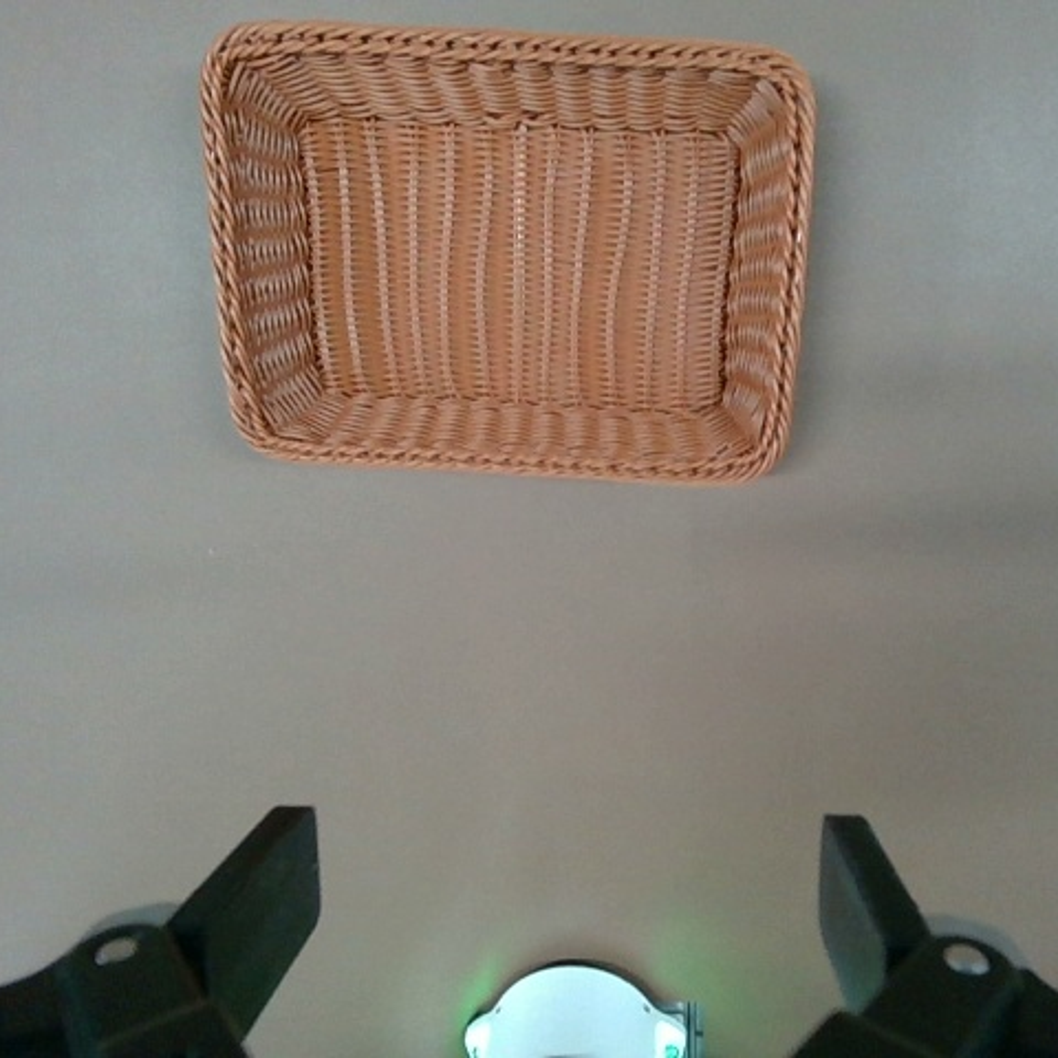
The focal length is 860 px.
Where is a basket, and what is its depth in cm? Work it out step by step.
Location: (508, 247)
Opposite edges: (213, 237), (805, 268)
Size in the image = √((805 − 213)² + (268 − 237)²) = 593 px
Real size ≈ 34.5 cm
Depth = focal length × real size / size in the image = 860 × 34.5 / 593 = 50.0 cm
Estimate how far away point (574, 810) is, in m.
0.668
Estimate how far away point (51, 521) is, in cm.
61.0
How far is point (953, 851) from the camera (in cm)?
67.1
